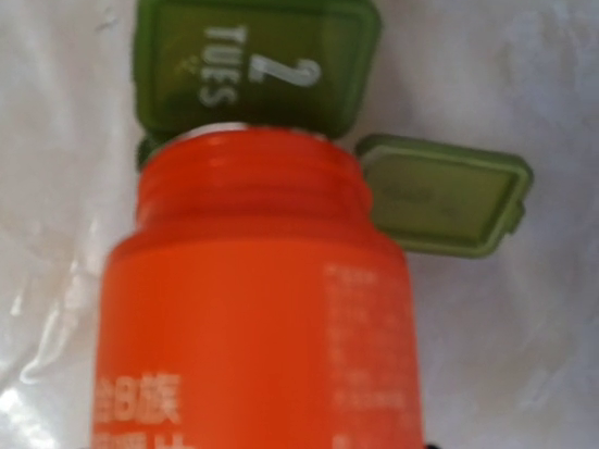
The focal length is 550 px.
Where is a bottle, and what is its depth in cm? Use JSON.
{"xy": [258, 319], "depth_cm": 6.6}
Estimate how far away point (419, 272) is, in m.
0.149
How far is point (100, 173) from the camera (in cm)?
13.0
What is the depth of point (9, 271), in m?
0.130
